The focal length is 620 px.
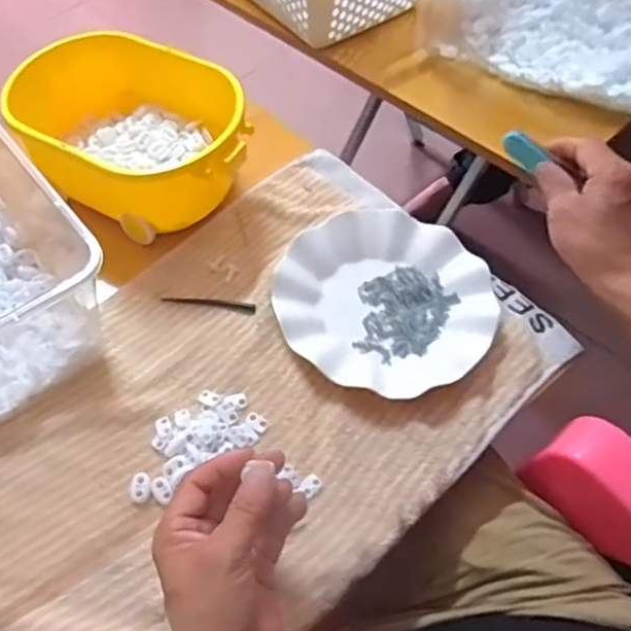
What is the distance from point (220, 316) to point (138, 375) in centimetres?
9.2

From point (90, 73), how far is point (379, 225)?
34.2 cm

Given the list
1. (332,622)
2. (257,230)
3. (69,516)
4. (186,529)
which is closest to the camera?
(186,529)

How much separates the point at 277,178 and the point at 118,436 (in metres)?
0.314

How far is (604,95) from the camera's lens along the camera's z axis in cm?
70.3

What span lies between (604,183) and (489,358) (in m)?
0.160

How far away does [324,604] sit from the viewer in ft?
1.432

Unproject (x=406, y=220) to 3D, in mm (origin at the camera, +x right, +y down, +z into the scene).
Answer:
(80, -89, 606)

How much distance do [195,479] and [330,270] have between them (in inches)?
10.19

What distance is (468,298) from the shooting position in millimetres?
569

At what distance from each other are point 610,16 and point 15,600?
848 millimetres

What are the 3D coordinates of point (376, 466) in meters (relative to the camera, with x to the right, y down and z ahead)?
(0.042, 0.115, 0.493)

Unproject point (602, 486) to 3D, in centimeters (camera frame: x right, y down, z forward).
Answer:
(20.9, 12.7, 51.5)

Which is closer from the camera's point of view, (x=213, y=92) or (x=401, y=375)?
(x=401, y=375)

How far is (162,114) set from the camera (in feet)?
2.116

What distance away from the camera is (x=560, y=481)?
544 mm

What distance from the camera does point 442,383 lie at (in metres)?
0.517

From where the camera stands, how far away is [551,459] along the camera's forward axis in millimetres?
538

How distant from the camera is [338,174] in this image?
658 mm

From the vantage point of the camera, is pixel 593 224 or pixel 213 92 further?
pixel 213 92

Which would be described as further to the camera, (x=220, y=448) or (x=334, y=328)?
(x=334, y=328)

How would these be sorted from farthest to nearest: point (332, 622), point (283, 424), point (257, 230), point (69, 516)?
point (257, 230), point (332, 622), point (283, 424), point (69, 516)

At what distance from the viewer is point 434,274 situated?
1.912 feet
